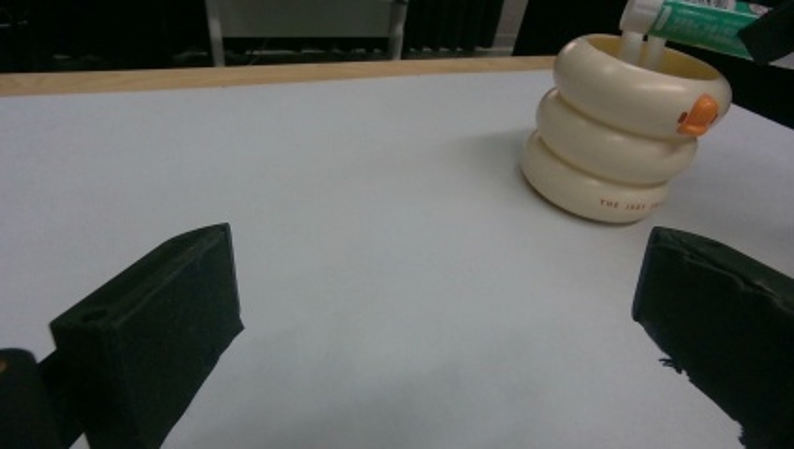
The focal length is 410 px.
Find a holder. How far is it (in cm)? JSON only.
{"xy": [620, 131], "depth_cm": 23.6}
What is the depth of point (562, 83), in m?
0.25
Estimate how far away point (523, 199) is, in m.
0.29
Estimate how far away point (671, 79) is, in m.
0.22
